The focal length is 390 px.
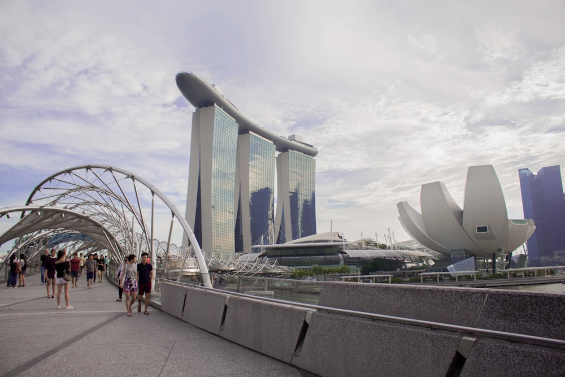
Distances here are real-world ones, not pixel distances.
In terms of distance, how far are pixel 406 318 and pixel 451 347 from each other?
57 centimetres

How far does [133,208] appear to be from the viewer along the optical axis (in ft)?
93.4

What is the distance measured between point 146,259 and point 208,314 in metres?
4.03

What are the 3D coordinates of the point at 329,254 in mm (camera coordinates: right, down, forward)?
(9654, 13411, 79062)

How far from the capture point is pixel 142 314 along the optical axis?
1072cm

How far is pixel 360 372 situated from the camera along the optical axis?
164 inches

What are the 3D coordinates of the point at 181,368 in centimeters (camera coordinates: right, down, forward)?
(-133, 236, 508)

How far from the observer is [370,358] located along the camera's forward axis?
4094 mm

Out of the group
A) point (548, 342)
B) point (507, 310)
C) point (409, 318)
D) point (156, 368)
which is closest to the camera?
point (548, 342)

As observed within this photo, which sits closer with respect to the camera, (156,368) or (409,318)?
(409,318)

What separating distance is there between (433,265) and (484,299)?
67.7m

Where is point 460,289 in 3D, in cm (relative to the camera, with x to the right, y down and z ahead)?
(180, 102, 390)

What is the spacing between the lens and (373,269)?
64.7 meters

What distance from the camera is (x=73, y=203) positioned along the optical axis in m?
35.9

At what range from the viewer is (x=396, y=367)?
3.83 meters

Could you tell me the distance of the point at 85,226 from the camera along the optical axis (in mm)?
36062

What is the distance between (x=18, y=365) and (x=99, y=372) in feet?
3.89

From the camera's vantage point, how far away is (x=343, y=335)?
14.7ft

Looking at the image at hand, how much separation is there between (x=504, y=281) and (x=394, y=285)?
37850 millimetres

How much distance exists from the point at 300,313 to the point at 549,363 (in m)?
3.01

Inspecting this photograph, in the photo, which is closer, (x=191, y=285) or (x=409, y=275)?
(x=191, y=285)

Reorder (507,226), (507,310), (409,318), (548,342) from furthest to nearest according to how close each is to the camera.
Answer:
(507,226) > (409,318) > (507,310) > (548,342)

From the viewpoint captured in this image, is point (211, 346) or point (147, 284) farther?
point (147, 284)
